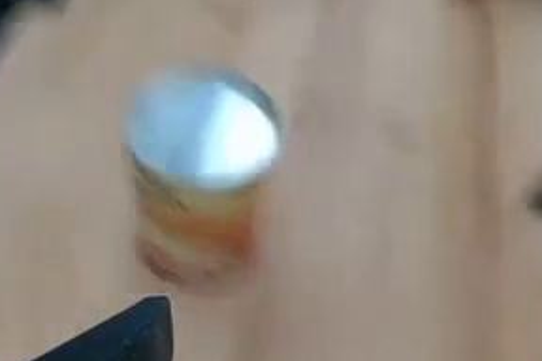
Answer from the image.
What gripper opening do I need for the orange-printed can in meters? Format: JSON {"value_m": 0.053}
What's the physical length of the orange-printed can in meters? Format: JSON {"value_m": 0.108}
